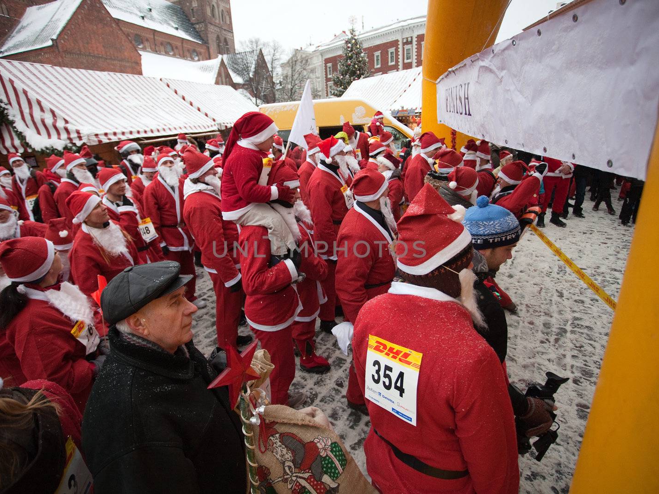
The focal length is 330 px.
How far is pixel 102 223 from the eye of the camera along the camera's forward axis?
12.3 ft

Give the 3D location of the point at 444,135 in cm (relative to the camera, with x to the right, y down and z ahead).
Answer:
(258, -250, 764)

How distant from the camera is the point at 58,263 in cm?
252

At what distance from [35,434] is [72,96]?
15781 mm

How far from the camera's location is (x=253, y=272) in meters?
2.88

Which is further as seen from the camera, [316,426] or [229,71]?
[229,71]

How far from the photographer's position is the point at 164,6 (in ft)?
144

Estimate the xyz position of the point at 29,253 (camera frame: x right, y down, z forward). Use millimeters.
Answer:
(-2134, 42, 2302)

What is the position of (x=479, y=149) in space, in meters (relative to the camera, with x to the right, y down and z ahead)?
(3.21, -2.09, 7.33)

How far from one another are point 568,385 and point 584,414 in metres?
0.39

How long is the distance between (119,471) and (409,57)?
157 feet

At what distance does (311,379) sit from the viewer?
394cm

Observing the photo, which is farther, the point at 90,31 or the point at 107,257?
the point at 90,31

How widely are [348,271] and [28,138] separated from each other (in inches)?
538

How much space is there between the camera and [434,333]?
4.60 feet

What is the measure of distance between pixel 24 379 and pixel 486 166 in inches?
307

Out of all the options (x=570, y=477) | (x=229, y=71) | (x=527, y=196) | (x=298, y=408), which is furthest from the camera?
(x=229, y=71)

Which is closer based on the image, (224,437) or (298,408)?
(224,437)

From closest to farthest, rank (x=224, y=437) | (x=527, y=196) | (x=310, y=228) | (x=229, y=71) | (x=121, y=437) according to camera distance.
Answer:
1. (x=121, y=437)
2. (x=224, y=437)
3. (x=310, y=228)
4. (x=527, y=196)
5. (x=229, y=71)

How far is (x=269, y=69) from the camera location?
150ft

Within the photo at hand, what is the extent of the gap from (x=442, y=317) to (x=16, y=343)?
8.61ft

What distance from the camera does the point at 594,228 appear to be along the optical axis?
26.9ft

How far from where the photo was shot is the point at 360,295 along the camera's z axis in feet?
9.89
